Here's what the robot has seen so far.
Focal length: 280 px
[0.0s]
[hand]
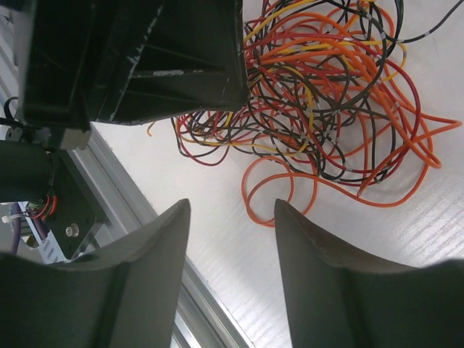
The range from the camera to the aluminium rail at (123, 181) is 27 cm.
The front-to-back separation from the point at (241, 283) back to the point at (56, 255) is 10 cm.
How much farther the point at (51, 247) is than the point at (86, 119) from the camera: 23 cm.
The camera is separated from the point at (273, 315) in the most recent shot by 19 cm.
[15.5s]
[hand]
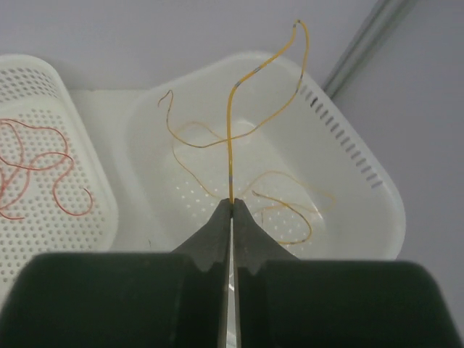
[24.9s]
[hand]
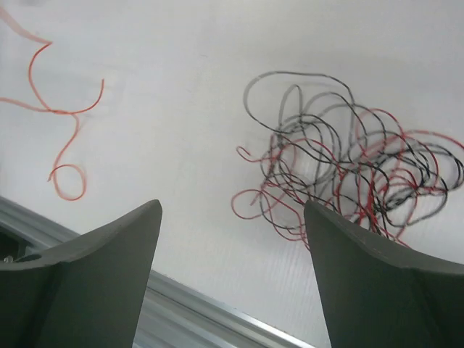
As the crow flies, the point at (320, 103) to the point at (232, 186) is 13 cm.
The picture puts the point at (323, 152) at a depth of 29 cm.
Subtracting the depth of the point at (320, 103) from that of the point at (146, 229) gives -17 cm.
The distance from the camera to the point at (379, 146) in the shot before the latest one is 48 cm.
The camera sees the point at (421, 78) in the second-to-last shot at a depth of 39 cm.
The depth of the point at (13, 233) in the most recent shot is 45 cm.
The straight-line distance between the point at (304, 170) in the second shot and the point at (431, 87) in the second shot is 23 cm.
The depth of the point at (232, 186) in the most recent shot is 33 cm.
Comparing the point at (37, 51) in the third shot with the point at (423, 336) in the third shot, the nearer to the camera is the point at (423, 336) in the third shot.
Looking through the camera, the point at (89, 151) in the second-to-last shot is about 43 cm away.
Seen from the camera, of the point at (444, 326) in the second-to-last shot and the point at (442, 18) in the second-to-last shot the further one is the point at (442, 18) in the second-to-last shot.
